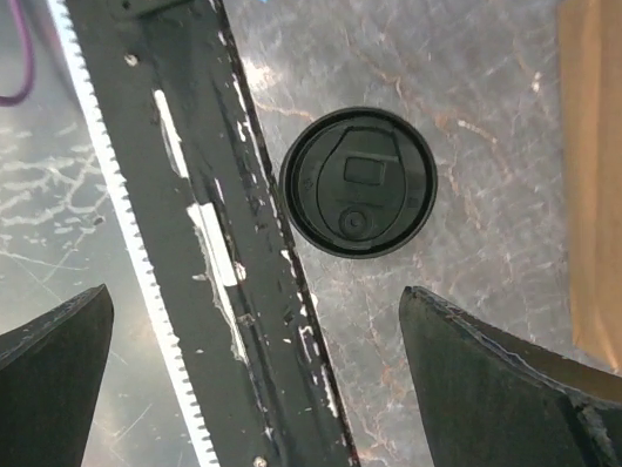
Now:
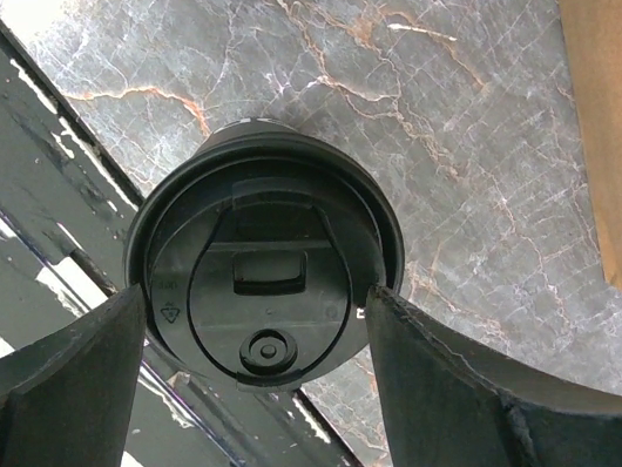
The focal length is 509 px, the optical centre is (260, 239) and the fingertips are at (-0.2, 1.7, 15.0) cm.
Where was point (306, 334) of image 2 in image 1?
[377, 213]
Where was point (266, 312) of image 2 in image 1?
[358, 194]
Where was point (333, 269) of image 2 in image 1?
[398, 177]
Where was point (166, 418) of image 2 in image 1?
[225, 347]
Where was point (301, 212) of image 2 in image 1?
[387, 141]
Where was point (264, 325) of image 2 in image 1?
[355, 202]
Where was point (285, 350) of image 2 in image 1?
[364, 223]
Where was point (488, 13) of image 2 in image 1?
[519, 132]
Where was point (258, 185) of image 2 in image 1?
[370, 123]
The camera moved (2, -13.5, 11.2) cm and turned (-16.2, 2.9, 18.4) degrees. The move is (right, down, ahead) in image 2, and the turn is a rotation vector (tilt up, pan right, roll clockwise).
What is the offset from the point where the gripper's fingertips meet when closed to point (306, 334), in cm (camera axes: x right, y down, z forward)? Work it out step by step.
In image 1: (377, 213)
Lens distortion: small
Without the rotation = (377, 213) rotated by (16.2, -2.9, -18.4) degrees = (318, 31)
Shift in y = 31 - 334 = -303 px
Pixels from centre = 31 - 239 = -208 px
Depth = (focal length × move down - pixels from centre × move ahead) / shift = (509 × (-13.5) - (-208) × 11.2) / (-303) = (-6871.5 - (-2329.6)) / (-303) = -4541.9 / (-303) = 15.0 cm
Right of the camera = (x - centre x) × depth / focal length = (306 - 260) × 15.0 / 509 = 1.4 cm
Down from the camera = (y - centre y) × depth / focal length = (334 - 239) × 15.0 / 509 = 2.8 cm
From the fingertips = (right, down, depth) - fingertips = (1.4, 2.8, 15.0) - (-0.2, 1.7, 15.0) = (1.6, 1.1, 0.0) cm
Between the fingers? yes
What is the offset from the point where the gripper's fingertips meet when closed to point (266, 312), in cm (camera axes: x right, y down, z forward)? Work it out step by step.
In image 1: (358, 194)
Lens distortion: small
Without the rotation = (358, 194) rotated by (16.2, -2.9, -18.4) degrees = (294, 17)
Shift in y = 17 - 312 = -295 px
Pixels from centre = 17 - 239 = -222 px
Depth = (focal length × move down - pixels from centre × move ahead) / shift = (509 × (-13.5) - (-222) × 11.2) / (-295) = (-6871.5 - (-2486.4)) / (-295) = -4385.1 / (-295) = 14.9 cm
Right of the camera = (x - centre x) × depth / focal length = (266 - 260) × 14.9 / 509 = 0.2 cm
Down from the camera = (y - centre y) × depth / focal length = (312 - 239) × 14.9 / 509 = 2.1 cm
From the fingertips = (right, down, depth) - fingertips = (0.2, 2.1, 14.9) - (-0.2, 1.7, 15.0) = (0.4, 0.4, -0.1) cm
Between the fingers? yes
